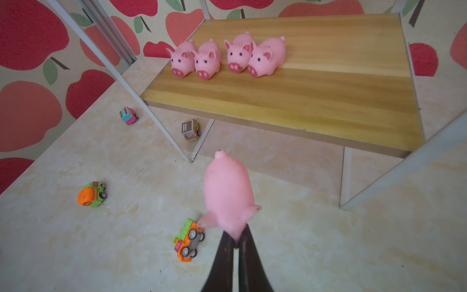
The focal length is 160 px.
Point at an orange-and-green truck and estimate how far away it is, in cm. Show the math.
Pixel: (187, 240)
Edge pixels: (178, 234), (196, 247)
Size in pixels = sqrt((196 - 178)^2 + (247 - 234)^2) = 22 px
Real size: about 3.3 cm
Depth = focal length * real size / size in pixels = 160 * 3.3 / 22 = 24.0 cm
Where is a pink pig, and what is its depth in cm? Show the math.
Pixel: (268, 55)
Edge pixels: (249, 59), (285, 54)
Size in pixels = sqrt((285 - 249)^2 + (59 - 54)^2) = 36 px
Real size: about 3.9 cm
Depth = focal length * real size / size in pixels = 160 * 3.9 / 36 = 17.3 cm
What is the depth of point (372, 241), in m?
0.221
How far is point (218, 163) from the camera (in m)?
0.096
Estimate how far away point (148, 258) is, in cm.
26.2
